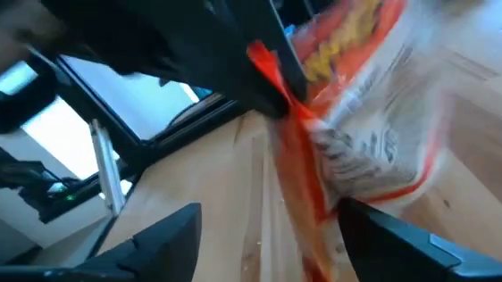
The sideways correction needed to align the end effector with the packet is 1.9 cm right.
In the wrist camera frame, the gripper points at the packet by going up.
